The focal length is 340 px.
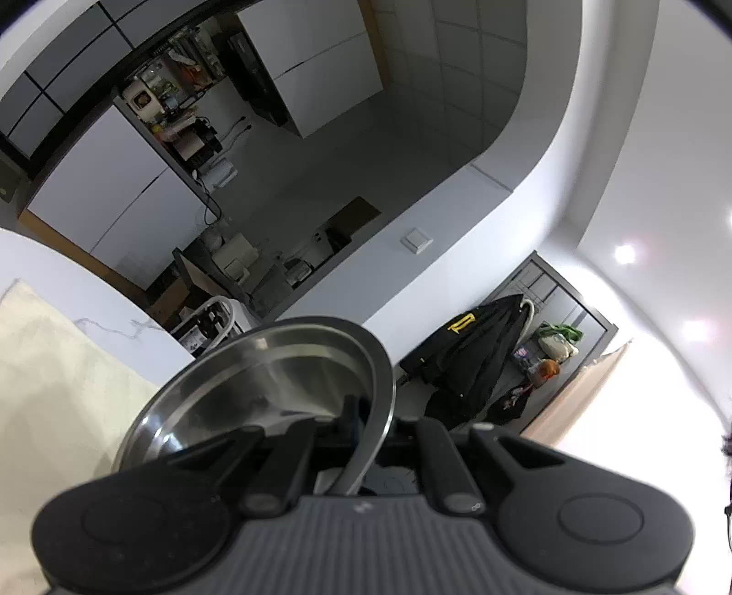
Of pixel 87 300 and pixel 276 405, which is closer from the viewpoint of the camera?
pixel 276 405

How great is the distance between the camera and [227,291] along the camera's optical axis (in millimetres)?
1515

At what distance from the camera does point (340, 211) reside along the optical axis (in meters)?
2.27

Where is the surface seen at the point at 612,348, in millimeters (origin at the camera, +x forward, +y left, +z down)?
(1559, -1449, 150)

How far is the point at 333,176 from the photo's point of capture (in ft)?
7.85

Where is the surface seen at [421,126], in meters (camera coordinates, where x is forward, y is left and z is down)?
(2.081, -0.420, -1.393)

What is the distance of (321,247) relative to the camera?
265.6 cm

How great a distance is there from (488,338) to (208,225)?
1651 millimetres

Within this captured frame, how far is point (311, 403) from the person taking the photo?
0.19 metres

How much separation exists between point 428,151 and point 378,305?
175.2cm

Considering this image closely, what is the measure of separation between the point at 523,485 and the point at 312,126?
2148 millimetres

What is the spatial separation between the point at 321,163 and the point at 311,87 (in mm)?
899

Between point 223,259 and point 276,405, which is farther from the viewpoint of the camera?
point 223,259

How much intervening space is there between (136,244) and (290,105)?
3.776ft

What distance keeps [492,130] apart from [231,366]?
2.00 m

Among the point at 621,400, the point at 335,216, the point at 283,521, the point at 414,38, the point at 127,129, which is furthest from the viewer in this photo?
the point at 335,216

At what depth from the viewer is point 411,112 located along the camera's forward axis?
2.02 m

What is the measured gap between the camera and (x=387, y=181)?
89.90 inches

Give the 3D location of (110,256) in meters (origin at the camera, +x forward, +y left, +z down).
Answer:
(1.422, 1.360, -0.356)

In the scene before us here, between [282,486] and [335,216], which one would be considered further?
[335,216]

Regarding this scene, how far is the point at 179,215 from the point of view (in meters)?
1.56

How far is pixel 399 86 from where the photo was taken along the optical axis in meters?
1.88

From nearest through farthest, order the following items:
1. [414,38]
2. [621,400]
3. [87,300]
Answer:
[87,300]
[621,400]
[414,38]
